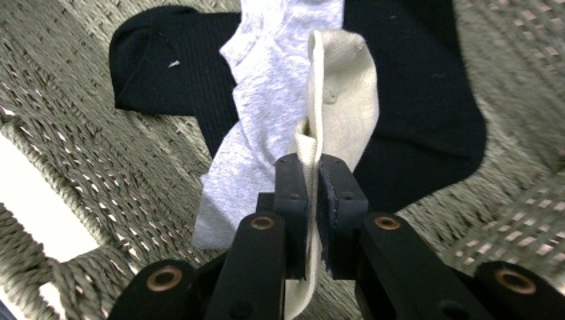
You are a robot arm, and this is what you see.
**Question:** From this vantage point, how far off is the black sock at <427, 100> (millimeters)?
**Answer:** Roughly 183 millimeters.

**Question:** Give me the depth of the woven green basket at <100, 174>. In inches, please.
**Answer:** The depth is 7.2 inches.

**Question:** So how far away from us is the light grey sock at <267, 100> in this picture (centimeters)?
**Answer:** Roughly 17.2 centimeters from the viewpoint.

